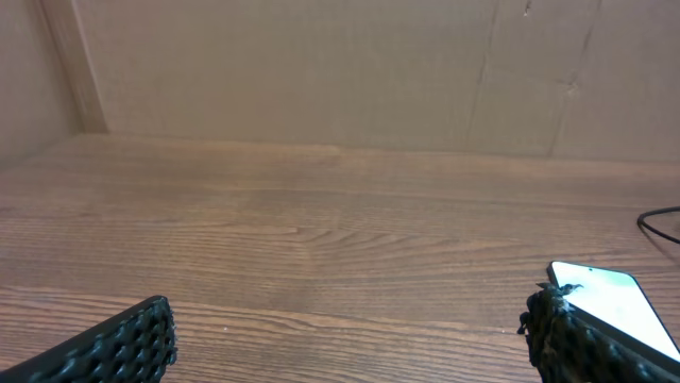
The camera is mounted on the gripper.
<question>tcp to the phone at 614,309 along the approach axis, how far
Roughly is fine.</question>
<answer>Around 15 cm</answer>
<question>Is the phone at 614,309 to the gripper's left or to its right?</question>
<answer>Right</answer>
